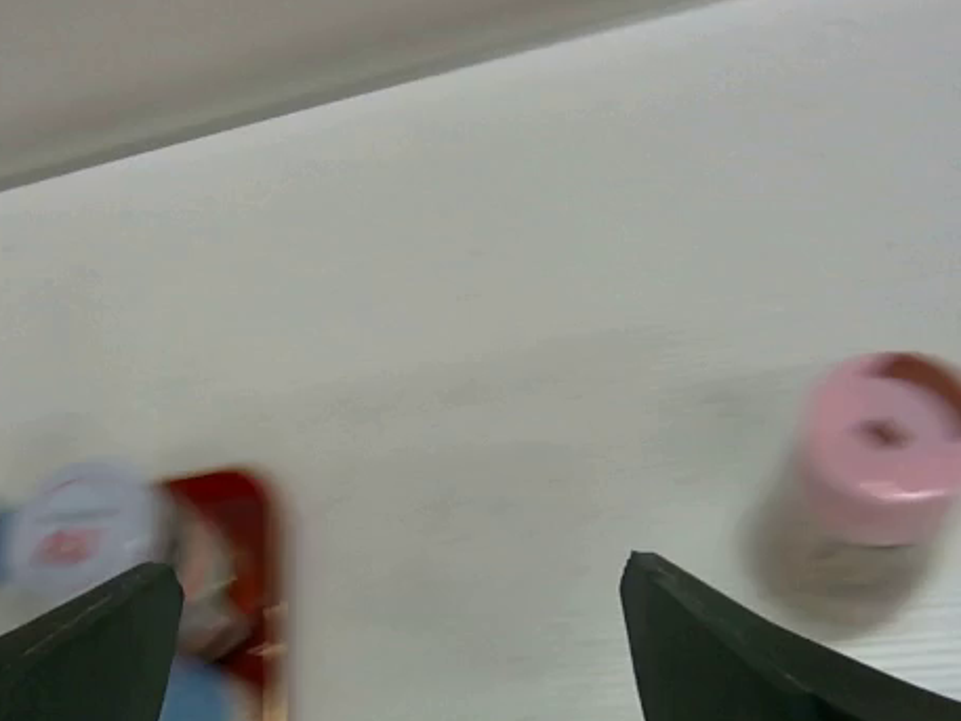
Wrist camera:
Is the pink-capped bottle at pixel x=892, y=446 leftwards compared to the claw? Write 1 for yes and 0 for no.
0

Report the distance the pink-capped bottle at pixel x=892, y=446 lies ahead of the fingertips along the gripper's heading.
Roughly 69 millimetres

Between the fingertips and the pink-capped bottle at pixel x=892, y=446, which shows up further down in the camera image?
The fingertips

